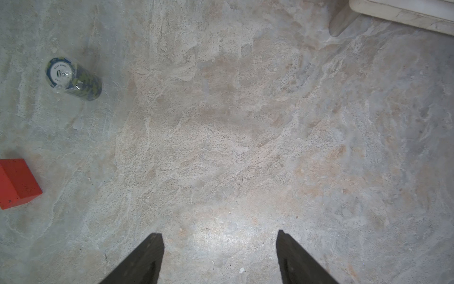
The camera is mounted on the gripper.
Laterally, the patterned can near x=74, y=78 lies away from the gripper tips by 18.1 centimeters left.
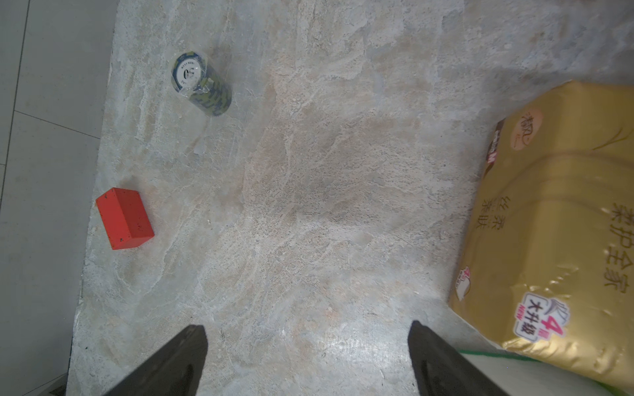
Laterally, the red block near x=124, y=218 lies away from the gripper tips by 19.4 centimeters left.
